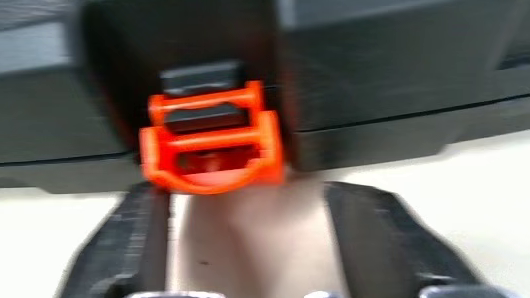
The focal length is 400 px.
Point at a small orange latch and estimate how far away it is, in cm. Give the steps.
Position in the image: (211, 138)
Opposite edges: (202, 94), (217, 193)
Span in the image = sqrt((217 - 202)^2 + (193 - 94)^2) = 100 px
Actual span: about 2.3 cm
Distance from the camera = focal length * actual span / span in the image = 400 * 2.3 / 100 = 9.2 cm
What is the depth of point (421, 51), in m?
0.073
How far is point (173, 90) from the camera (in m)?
0.086
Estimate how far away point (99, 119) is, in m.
0.085
